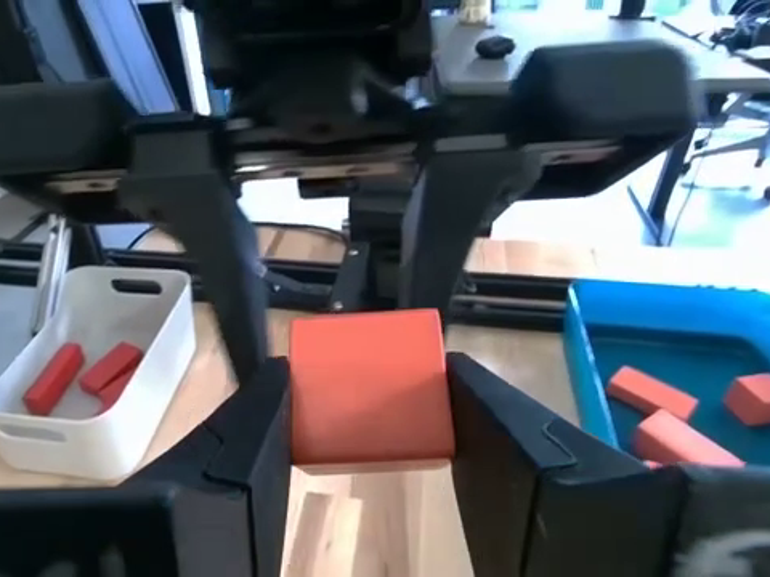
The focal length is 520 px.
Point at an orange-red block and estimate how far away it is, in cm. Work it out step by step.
Position in the image: (372, 417)
Endpoints: (364, 312), (374, 469)
Apparent size = sqrt((374 - 364)^2 + (469 - 312)^2) = 157 px
Actual size: about 3.1 cm
Depth = focal length * actual size / apparent size = 520 * 3.1 / 157 = 10.3 cm
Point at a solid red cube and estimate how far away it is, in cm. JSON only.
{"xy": [761, 401], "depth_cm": 41.2}
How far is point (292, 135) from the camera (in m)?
0.146
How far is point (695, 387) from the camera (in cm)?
46.4
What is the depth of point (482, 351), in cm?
52.2
